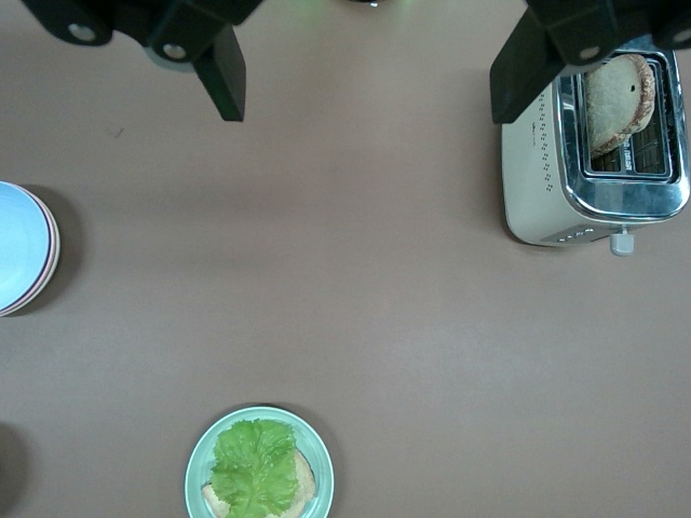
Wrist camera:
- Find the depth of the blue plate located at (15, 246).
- That's 23.6 inches.
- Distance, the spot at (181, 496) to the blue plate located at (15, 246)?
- It comes to 16.9 inches.
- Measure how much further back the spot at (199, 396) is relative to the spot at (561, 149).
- Roughly 4.5 inches.
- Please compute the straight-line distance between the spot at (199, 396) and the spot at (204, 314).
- About 4.6 inches.
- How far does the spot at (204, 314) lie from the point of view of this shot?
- Somewhere near 24.1 inches.
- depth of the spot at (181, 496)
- Roughly 22.6 inches from the viewpoint.
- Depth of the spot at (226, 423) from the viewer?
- Depth: 22.6 inches.
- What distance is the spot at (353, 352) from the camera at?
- The spot at (353, 352) sits about 23.9 inches away.
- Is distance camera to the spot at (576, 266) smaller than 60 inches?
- yep
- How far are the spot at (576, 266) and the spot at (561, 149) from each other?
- It's about 9.2 inches.
